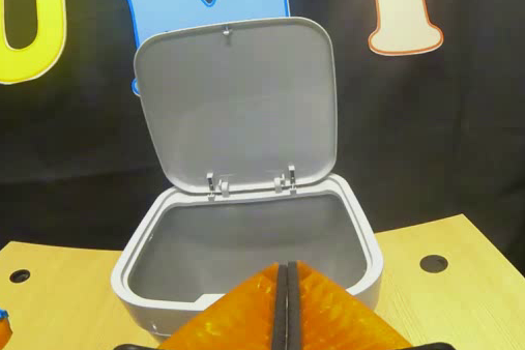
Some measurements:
If someone slid the open-lidded grey plastic bin at pixel (256, 208) over to the lid, would it travel up or down in the frame?
Up.

Does the lid measure more than 0.1m in width? (yes/no)
Yes.

